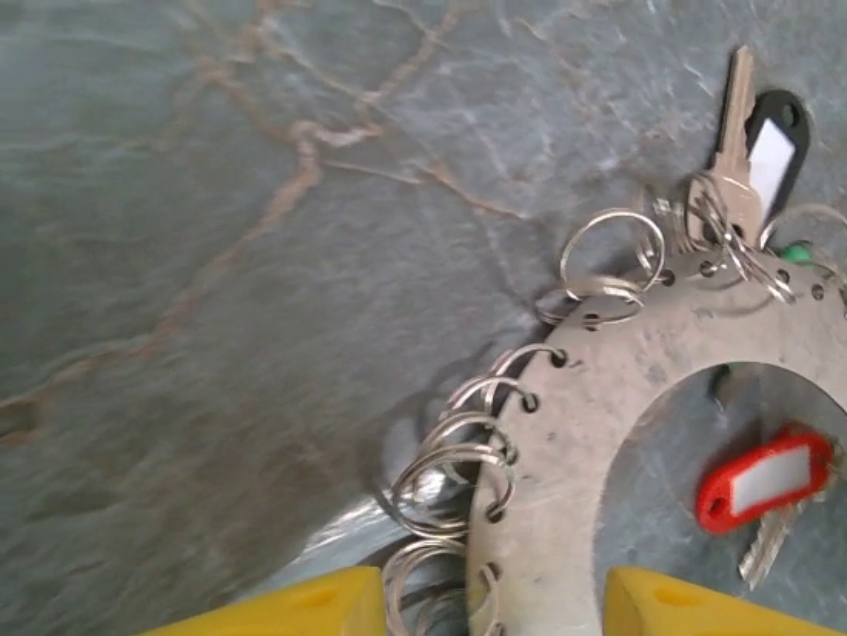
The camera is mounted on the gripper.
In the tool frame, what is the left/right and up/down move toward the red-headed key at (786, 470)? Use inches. right by 3.4 inches, down by 1.3 inches
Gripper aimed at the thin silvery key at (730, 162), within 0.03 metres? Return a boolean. false
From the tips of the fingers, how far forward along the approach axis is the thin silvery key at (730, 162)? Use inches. ~3.7 inches
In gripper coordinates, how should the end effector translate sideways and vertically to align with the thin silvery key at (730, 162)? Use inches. right by 2.4 inches, up by 2.1 inches
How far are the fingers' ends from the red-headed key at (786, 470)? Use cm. ~12.2 centimetres
